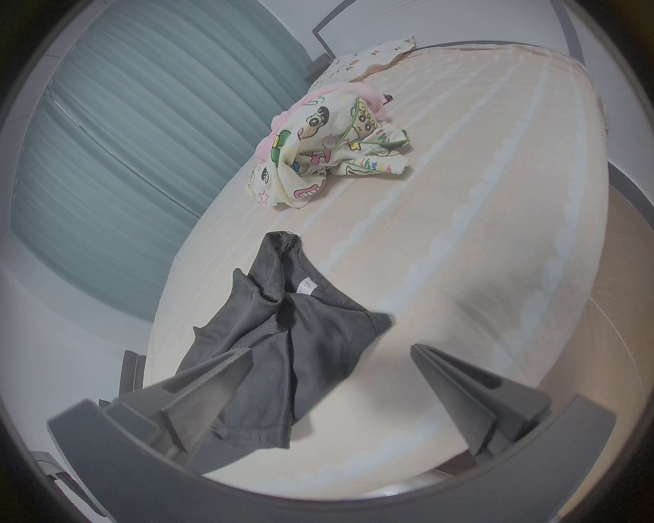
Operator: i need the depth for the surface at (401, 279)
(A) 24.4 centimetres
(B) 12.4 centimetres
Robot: (B) 12.4 centimetres
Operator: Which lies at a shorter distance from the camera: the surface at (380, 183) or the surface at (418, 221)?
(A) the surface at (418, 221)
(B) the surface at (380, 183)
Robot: (A) the surface at (418, 221)
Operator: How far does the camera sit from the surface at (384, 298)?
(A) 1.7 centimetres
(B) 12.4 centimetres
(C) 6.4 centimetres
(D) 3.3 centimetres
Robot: (B) 12.4 centimetres
